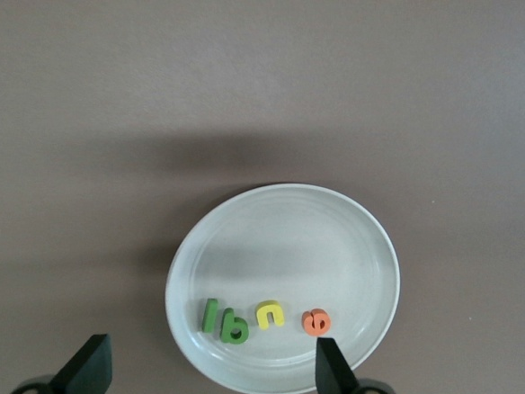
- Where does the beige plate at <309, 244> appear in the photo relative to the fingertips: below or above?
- above
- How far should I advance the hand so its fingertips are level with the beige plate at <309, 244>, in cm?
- roughly 14.2 cm
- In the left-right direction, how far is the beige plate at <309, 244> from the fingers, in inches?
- right 2.9 in
